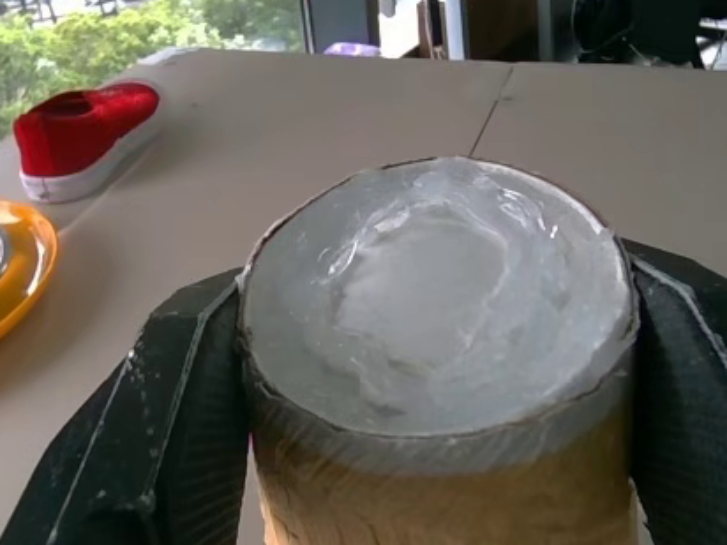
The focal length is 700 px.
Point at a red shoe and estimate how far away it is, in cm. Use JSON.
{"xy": [89, 134], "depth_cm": 54.4}
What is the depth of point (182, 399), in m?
0.068
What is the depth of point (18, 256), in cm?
44.2
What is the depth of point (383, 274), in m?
0.092
